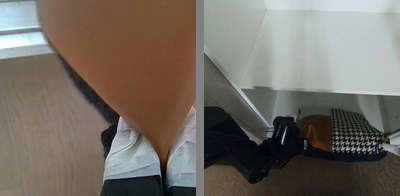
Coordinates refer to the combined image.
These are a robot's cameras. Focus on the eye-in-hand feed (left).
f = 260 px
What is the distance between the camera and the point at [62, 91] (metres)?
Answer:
about 0.468 metres
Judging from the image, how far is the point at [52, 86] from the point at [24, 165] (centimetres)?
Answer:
about 14.4 centimetres
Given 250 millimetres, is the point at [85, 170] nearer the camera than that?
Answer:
no
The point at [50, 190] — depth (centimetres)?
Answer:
about 48.6 centimetres
